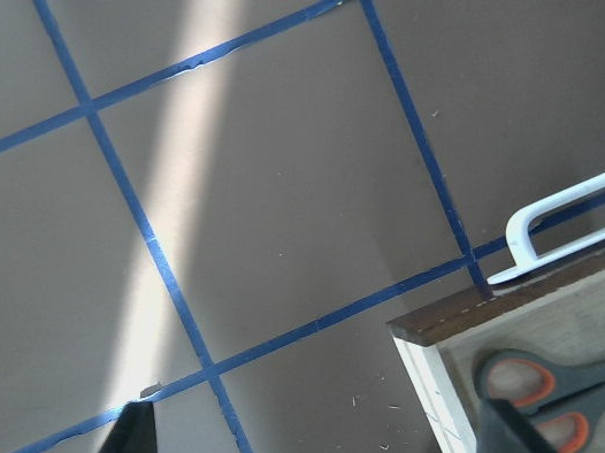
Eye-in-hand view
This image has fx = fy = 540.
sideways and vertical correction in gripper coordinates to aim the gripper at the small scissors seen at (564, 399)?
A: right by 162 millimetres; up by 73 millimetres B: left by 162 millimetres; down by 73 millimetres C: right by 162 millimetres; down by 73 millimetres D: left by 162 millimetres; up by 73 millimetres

C

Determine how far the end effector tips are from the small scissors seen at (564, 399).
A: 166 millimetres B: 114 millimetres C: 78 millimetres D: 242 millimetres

D

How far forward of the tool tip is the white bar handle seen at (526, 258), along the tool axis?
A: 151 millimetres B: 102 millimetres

A

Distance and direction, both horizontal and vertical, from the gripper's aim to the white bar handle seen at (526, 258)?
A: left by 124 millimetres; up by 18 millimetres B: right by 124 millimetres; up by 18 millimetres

B

